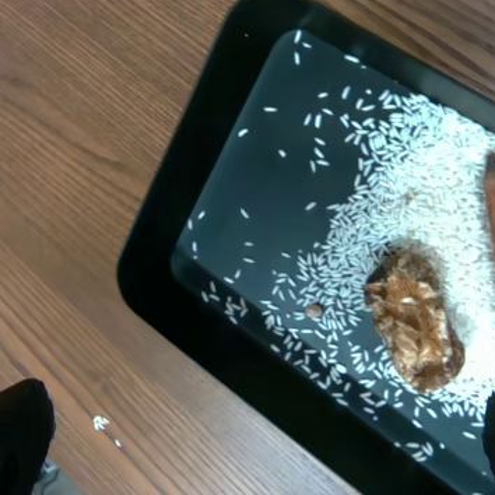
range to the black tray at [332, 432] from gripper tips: 179 mm
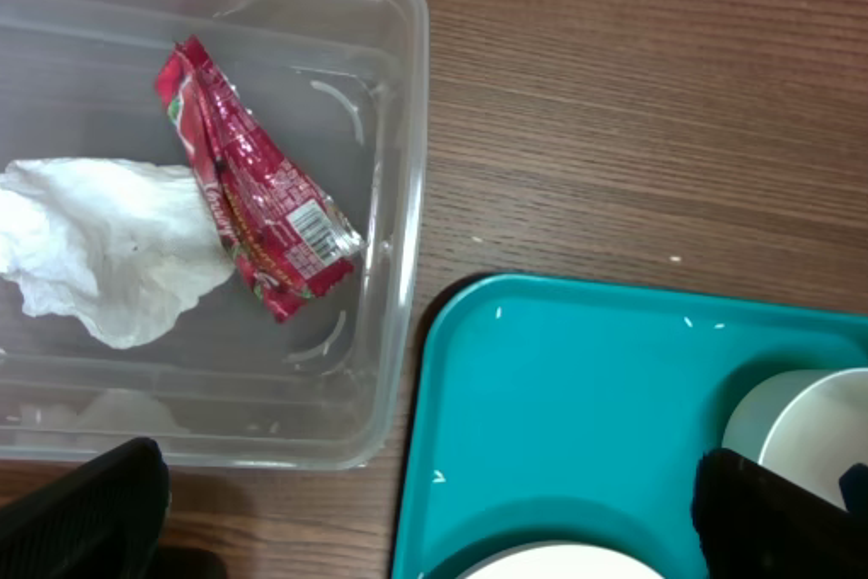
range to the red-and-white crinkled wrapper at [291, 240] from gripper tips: 203 mm
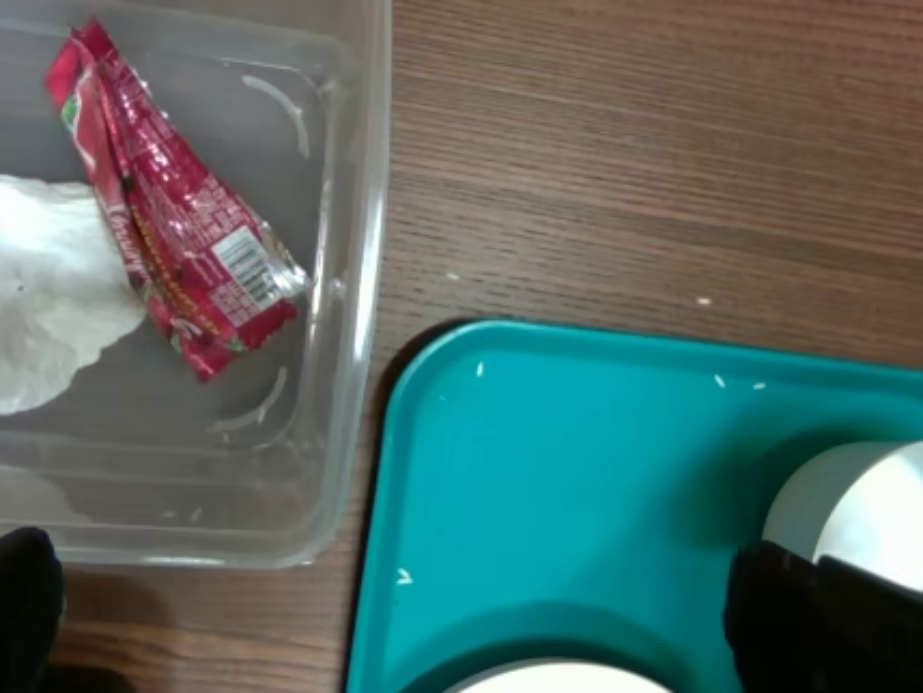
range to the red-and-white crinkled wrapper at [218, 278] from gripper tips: 203 mm
